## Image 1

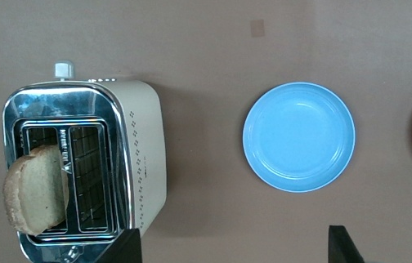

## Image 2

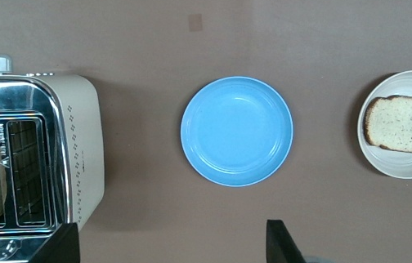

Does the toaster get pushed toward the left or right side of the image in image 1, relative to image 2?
right
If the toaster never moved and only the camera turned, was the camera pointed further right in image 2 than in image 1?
yes
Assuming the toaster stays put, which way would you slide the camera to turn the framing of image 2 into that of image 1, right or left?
left
